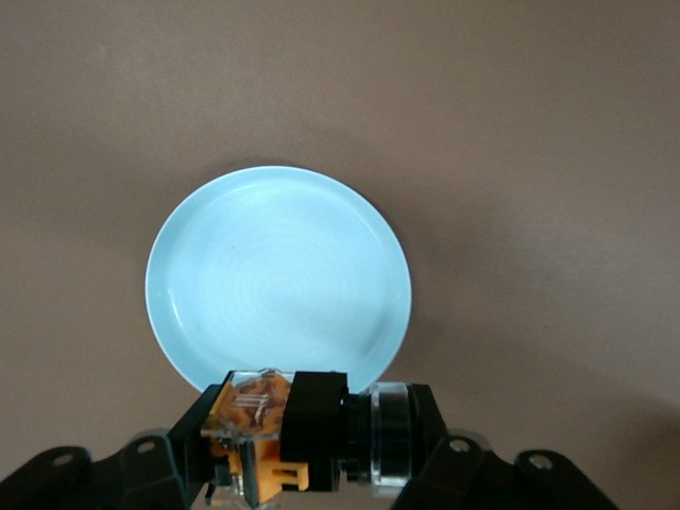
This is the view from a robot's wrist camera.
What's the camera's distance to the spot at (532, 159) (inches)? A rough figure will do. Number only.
11
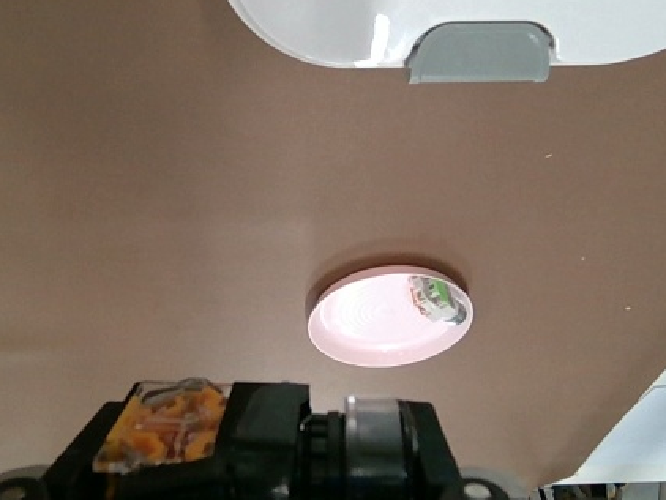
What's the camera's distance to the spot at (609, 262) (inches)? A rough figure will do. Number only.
26
